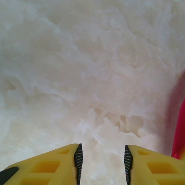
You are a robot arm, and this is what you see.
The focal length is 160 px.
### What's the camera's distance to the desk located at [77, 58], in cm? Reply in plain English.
Along the camera's viewing axis, the desk located at [77, 58] is 17.7 cm out.

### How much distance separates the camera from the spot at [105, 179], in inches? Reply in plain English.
The depth of the spot at [105, 179] is 7.5 in.

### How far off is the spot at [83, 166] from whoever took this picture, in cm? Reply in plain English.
The camera is separated from the spot at [83, 166] by 18.1 cm.

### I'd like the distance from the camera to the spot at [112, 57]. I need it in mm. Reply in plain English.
Measured from the camera, the spot at [112, 57] is 192 mm away.

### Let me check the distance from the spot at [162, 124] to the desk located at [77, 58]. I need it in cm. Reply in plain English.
Between the spot at [162, 124] and the desk located at [77, 58], the distance is 15.4 cm.

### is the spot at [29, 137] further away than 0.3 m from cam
No

